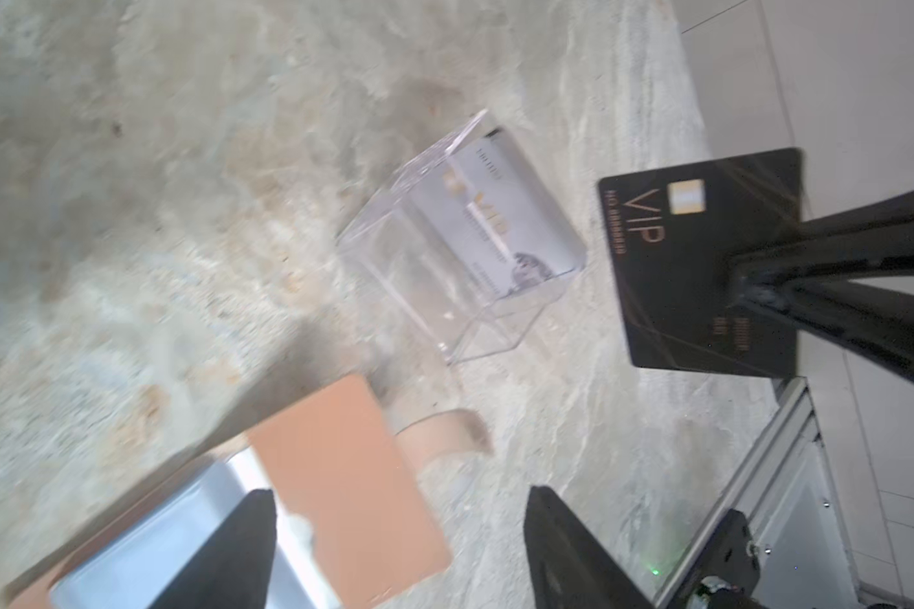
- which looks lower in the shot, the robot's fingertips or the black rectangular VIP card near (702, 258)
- The robot's fingertips
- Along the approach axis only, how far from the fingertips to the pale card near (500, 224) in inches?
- 6.6 inches
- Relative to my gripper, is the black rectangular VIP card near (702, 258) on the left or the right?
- Right
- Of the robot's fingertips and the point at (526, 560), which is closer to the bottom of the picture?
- The point at (526, 560)
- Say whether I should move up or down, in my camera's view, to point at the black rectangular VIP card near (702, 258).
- Up
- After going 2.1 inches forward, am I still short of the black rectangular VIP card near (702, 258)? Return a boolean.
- True
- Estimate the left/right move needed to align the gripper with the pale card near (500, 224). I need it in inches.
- 2.2 inches to the right
